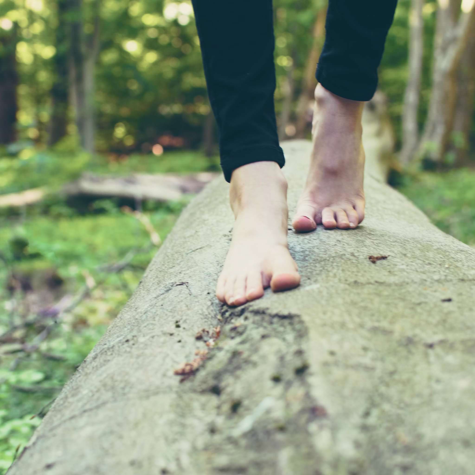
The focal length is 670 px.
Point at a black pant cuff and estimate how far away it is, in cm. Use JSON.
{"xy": [250, 158], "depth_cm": 89.2}
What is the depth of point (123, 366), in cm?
78.7
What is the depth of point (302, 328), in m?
0.768
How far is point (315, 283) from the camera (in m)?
0.812
